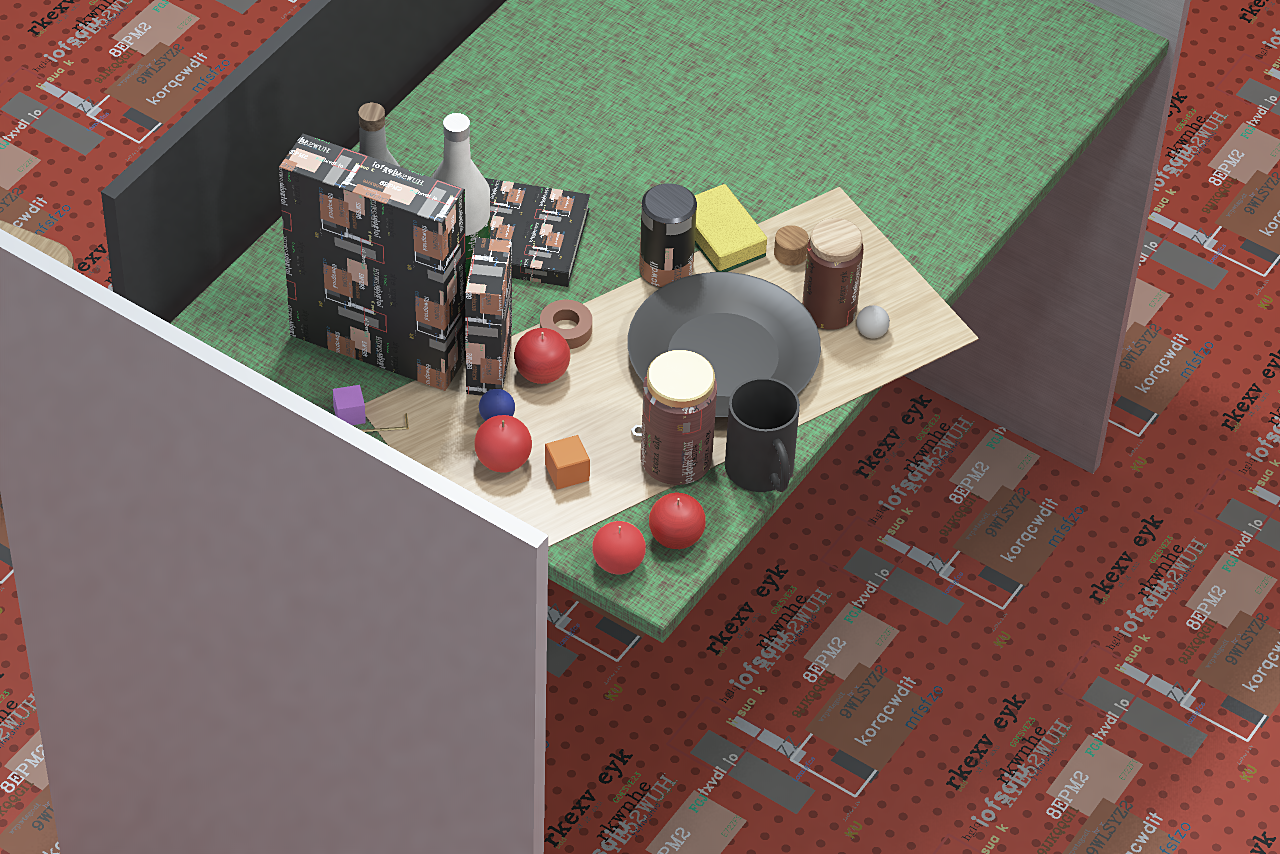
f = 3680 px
1. How far from the camera would you say the block seen at (567, 462) is in feet?
Around 13.9 ft
2. Depth reading at the spot at (501, 370) in feet?
Around 14.1 ft
3. Camera-to-mug seen at (762, 434) range in feet?
Around 13.7 ft
4. distance the spot at (412, 337) and the block seen at (567, 462)
Answer in feet.
Around 0.8 ft
5. What's nearer the camera in this picture, the cube seen at (349, 404) or the spot at (739, 564)?
The cube seen at (349, 404)
6. What distance is the spot at (381, 679) from the camera at in feet?
Around 13.2 ft
7. closest to cam between the spot at (469, 265) and the spot at (790, 511)?
The spot at (469, 265)
8. How far does the ball seen at (496, 404) lie from the point of view of this shot in feet?
Around 14.1 ft
